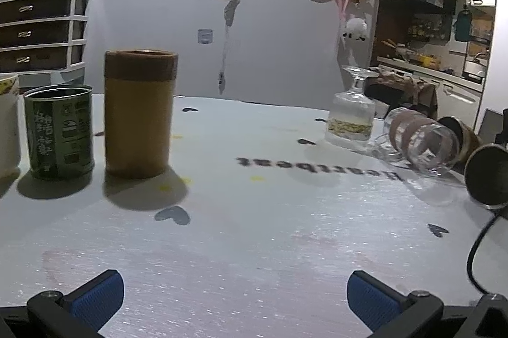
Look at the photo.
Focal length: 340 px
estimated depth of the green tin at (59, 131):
27.8 cm
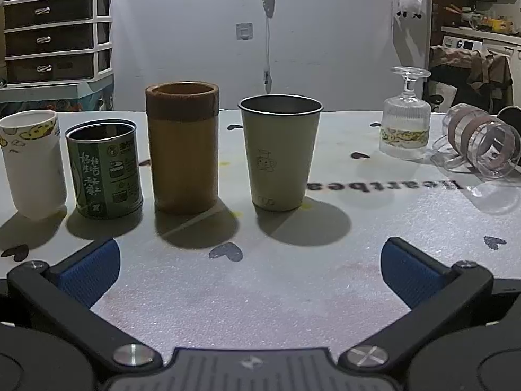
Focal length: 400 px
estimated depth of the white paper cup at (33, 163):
32.9 cm
